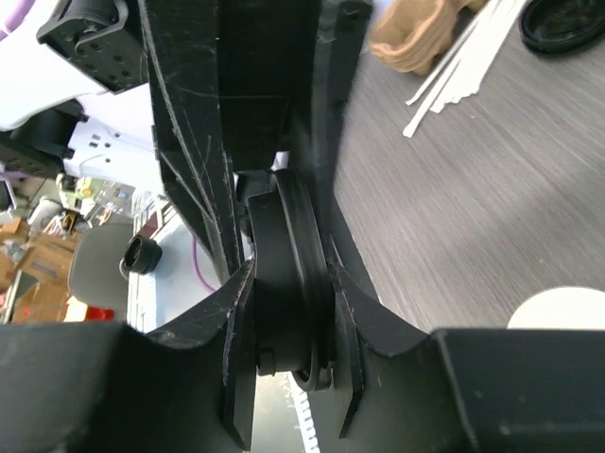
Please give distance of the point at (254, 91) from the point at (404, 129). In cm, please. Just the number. 41.1
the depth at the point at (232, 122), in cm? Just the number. 17.6
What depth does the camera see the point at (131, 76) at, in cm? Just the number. 25.6
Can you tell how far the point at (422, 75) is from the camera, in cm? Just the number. 54.1
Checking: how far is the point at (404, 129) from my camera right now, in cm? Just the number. 53.3
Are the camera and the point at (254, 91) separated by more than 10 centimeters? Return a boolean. True
